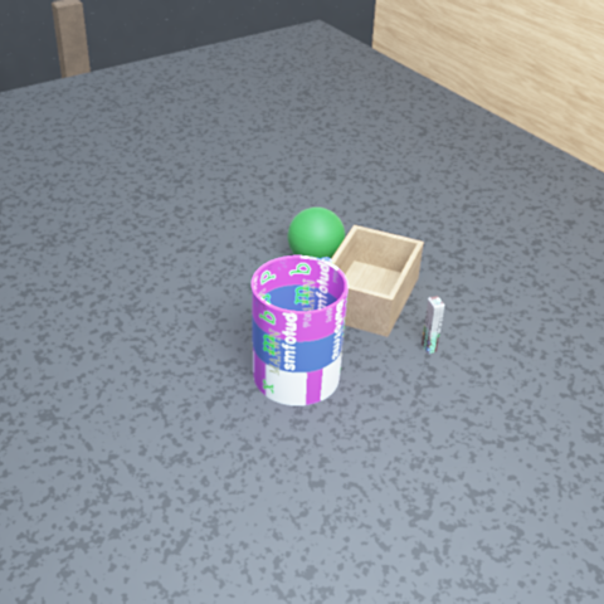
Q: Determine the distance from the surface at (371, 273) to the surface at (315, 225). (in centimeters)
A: 8
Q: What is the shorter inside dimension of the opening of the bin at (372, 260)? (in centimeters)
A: 6
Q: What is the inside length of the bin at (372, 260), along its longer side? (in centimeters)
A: 9
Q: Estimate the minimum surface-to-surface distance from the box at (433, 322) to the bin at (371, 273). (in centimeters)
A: 3
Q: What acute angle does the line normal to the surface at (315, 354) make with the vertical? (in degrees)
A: 89
